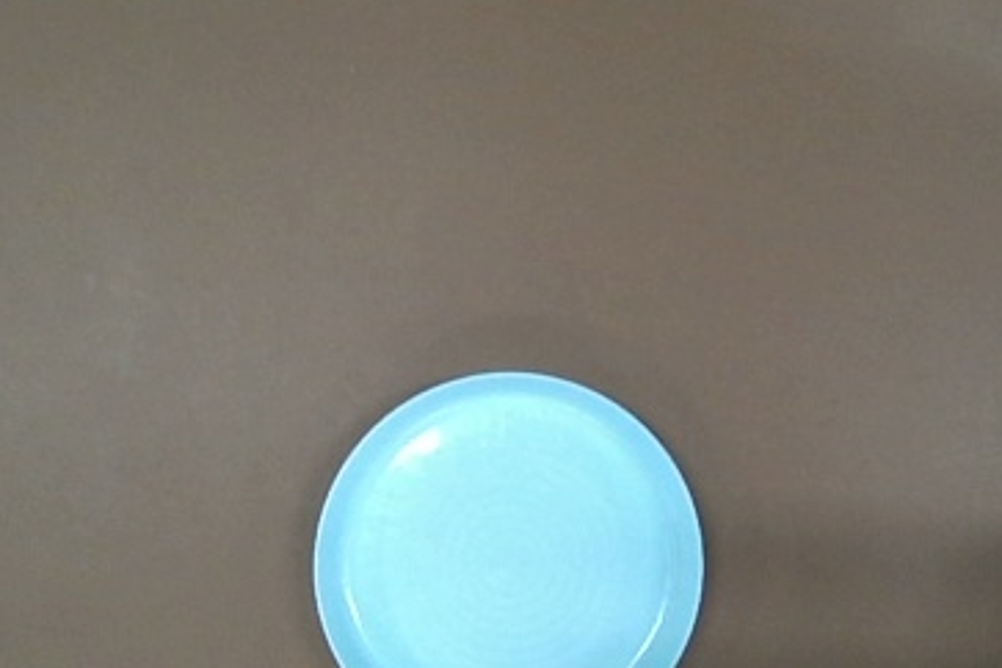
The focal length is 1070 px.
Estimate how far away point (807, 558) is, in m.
0.540
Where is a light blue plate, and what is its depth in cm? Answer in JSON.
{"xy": [506, 553], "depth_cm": 52.5}
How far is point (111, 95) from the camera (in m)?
0.526
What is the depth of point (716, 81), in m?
0.544
